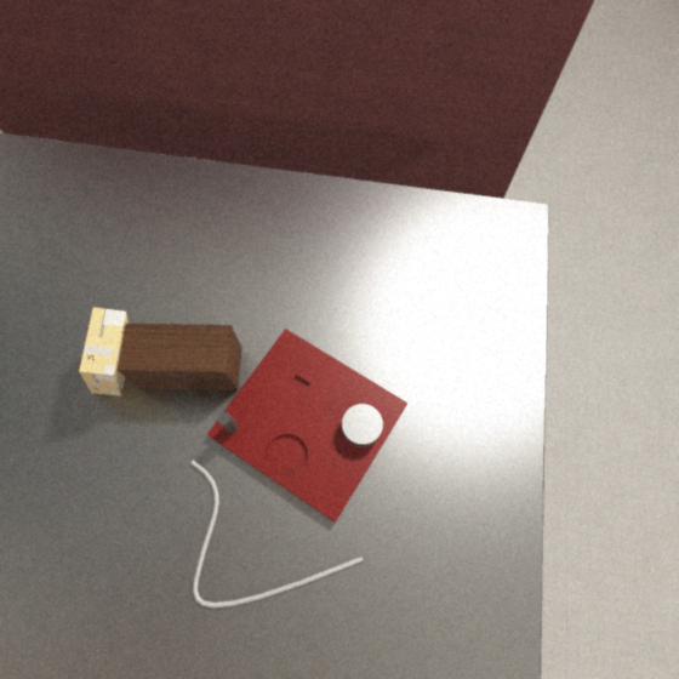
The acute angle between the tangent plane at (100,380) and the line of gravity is 0 deg.
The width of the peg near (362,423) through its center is 3.8 cm.
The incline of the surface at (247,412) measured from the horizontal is 0 deg.
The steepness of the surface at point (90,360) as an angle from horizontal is 16 deg.
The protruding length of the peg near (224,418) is 3.7 cm.
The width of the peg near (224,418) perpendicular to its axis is 1.2 cm.
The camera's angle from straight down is 22 deg.
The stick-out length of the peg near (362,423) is 1.9 cm.
